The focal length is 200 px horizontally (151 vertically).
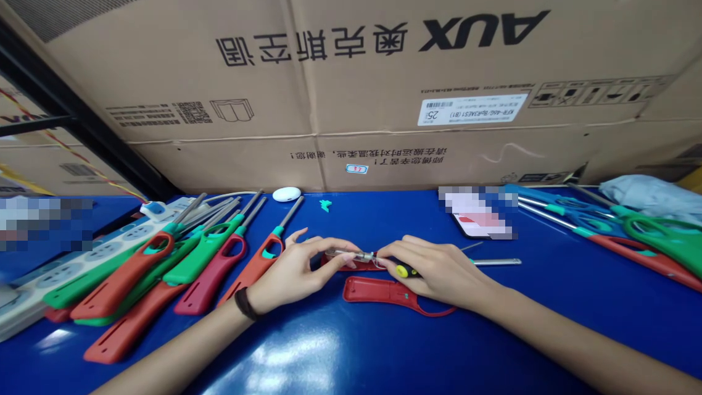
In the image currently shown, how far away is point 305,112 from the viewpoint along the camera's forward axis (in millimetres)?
306

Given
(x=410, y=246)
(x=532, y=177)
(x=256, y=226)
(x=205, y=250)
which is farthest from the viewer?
(x=532, y=177)

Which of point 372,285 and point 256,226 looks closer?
point 372,285

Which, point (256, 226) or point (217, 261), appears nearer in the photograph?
point (217, 261)

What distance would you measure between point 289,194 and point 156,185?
1.009ft

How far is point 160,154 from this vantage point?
14.87 inches

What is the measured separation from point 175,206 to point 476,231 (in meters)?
0.550

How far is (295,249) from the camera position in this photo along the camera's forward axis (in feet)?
0.728

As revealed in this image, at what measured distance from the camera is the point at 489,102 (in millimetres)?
294

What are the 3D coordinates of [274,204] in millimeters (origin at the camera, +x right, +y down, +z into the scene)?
(-167, 21, 419)

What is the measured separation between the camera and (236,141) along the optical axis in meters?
0.348

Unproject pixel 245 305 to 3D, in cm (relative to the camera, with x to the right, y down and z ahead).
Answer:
(-10.1, 13.5, 18.8)

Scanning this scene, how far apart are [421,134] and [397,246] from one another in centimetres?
24.8

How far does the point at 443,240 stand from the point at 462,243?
2.7 cm

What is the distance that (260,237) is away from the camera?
344 millimetres

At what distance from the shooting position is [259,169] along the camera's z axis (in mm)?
412

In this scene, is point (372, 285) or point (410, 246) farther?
point (372, 285)

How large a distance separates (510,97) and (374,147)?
0.689 ft

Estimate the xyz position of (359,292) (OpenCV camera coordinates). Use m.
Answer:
(0.010, 0.153, 0.247)

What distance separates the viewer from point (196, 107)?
11.67 inches

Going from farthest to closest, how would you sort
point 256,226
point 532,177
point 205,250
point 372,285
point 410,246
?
point 532,177 > point 256,226 > point 205,250 > point 372,285 > point 410,246

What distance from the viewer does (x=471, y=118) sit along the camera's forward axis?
1.025ft

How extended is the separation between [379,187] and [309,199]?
0.160 meters
